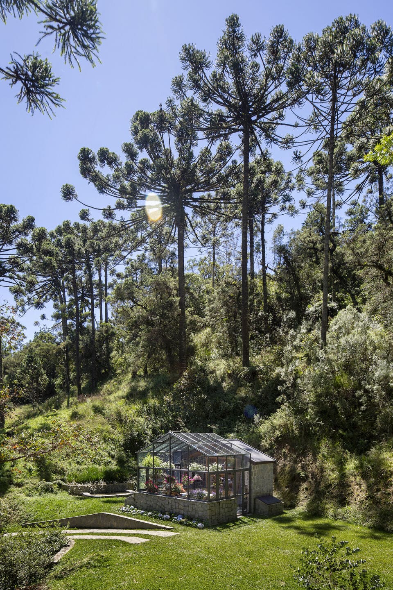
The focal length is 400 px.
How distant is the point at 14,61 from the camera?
702 centimetres

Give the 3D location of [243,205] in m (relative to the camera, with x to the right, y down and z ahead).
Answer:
(2.38, -4.48, 20.36)

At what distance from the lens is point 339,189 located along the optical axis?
77.3ft

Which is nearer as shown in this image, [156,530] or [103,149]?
[156,530]

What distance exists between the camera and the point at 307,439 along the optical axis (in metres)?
14.1

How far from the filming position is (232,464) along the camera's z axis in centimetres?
1270

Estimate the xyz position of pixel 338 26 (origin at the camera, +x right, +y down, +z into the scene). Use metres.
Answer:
(5.50, -10.38, 15.66)

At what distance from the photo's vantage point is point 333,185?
22.8 m

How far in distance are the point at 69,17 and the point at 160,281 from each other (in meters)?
19.8

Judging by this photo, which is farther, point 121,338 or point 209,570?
point 121,338

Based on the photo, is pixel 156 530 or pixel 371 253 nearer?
pixel 156 530

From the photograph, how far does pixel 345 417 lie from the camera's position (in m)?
13.5

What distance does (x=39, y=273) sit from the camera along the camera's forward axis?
3316cm

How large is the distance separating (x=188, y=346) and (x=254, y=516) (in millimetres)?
13849

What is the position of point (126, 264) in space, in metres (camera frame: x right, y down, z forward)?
(-5.65, -2.49, 32.53)

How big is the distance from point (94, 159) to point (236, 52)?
9.32m

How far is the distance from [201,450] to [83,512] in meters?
4.45

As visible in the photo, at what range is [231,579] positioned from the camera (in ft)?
24.7

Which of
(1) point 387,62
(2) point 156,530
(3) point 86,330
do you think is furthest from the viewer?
(3) point 86,330

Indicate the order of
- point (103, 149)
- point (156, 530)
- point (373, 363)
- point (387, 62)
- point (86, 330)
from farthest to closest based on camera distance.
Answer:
point (86, 330)
point (103, 149)
point (387, 62)
point (373, 363)
point (156, 530)

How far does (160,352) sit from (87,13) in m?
20.7

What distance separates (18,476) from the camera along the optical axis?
1677 cm

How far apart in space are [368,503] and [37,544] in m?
8.31
